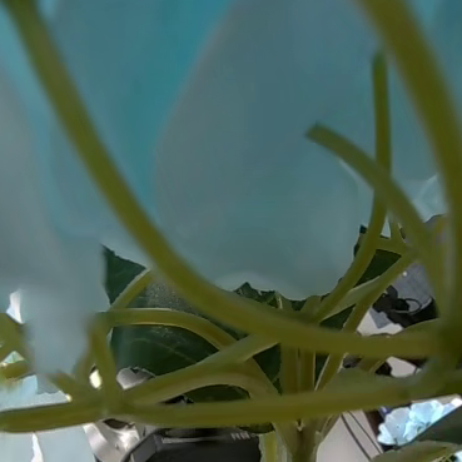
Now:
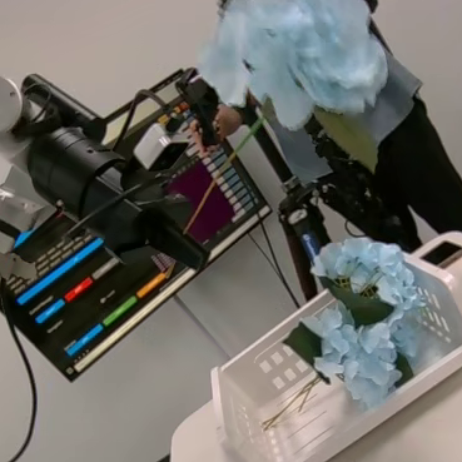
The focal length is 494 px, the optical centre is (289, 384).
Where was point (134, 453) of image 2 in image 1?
out of view
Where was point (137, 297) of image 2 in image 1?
hidden
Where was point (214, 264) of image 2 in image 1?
hidden
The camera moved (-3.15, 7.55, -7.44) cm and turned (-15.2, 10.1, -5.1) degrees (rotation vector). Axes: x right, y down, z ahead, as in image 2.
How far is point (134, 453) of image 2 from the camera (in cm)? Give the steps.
Match in image 1: out of view, so can't triangulate
Estimated depth ~ 272.7 cm
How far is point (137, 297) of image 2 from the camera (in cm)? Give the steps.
Match in image 1: hidden, so can't triangulate
Estimated depth ~ 191.9 cm
